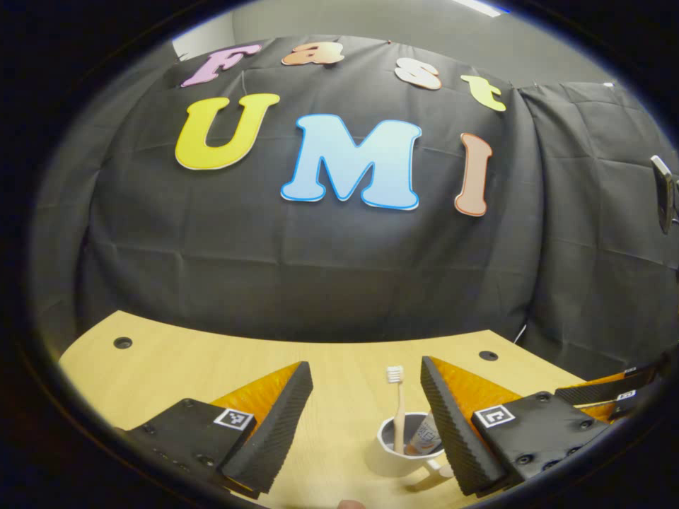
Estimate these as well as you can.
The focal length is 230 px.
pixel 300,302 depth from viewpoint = 23.2 in
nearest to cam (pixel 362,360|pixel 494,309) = pixel 362,360
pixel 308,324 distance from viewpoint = 23.6 in
